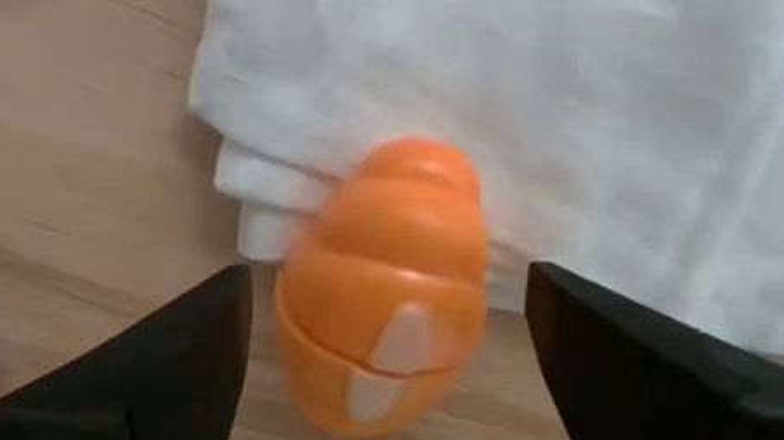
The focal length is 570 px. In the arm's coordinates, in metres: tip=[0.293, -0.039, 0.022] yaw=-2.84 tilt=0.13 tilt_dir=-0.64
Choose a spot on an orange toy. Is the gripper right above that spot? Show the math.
Orange toy: pixel (379, 302)
Where the gripper would land: (397, 285)
Error right in the picture ≈ -0.004 m
Error up in the picture ≈ -0.002 m
Picture right, in the arm's axes = (cos(yaw), sin(yaw)) = (cos(-2.84), sin(-2.84)) = (-0.955, -0.297)
Picture up, in the arm's axes = (-sin(yaw), cos(yaw)) = (0.297, -0.955)
Move = error right × picture right + error up × picture up = -0.004 × (-0.955, -0.297) + (-0.002) × (0.297, -0.955) = (0.003, 0.003) m
Target = tip + move = (0.293, -0.039) + (0.003, 0.003) = (0.296, -0.036) m
Length of the move = √(0.003² + 0.003²) = 0.004 m
Lined up (within 0.02 m)? 0.004 < 0.02, so yes
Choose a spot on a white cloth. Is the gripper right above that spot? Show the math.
White cloth: pixel (566, 21)
Where the gripper would land: (397, 285)
Error right in the picture ≈ 0.033 m
Error up in the picture ≈ 0.049 m
Picture right, in the arm's axes = (cos(yaw), sin(yaw)) = (cos(-2.84), sin(-2.84)) = (-0.955, -0.297)
Picture up, in the arm's axes = (-sin(yaw), cos(yaw)) = (0.297, -0.955)
Move = error right × picture right + error up × picture up = 0.033 × (-0.955, -0.297) + 0.049 × (0.297, -0.955) = (-0.017, -0.057) m
Target = tip + move = (0.293, -0.039) + (-0.017, -0.057) = (0.276, -0.096) m
Length of the move = √((-0.017)² + (-0.057)²) = 0.059 m
Lined up (within 0.02 m)? 0.059 ≥ 0.02, so no
